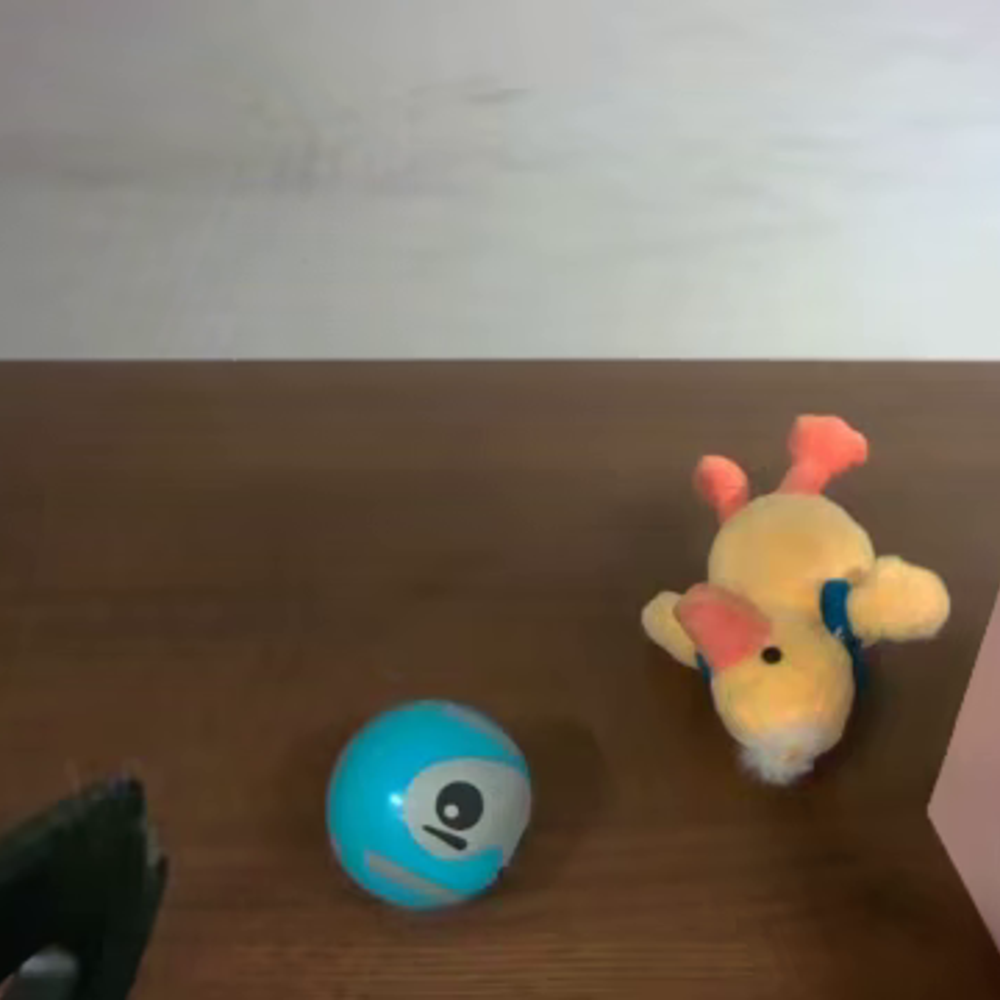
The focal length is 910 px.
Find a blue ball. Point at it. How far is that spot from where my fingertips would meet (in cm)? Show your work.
Where the fingertips would meet: at (586, 821), depth: about 9.5 cm
Blue ball: at (429, 793), depth: about 24.0 cm
Ahead = object depth - fingertip depth = 24.0 - 9.5 = 14.5 cm
Right of the fingertips: about -4.3 cm
Down from the fingertips: about 4.4 cm
Distance = sqrt(ahead^2 + right^2 + down^2) = sqrt(14.5^2 + (-4.3)^2 + 4.4^2) = 15.8 cm
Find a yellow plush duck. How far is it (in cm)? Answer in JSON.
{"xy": [773, 626], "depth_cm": 31.3}
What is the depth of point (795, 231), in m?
0.584
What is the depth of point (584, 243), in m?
0.581
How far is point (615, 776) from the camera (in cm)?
31.4
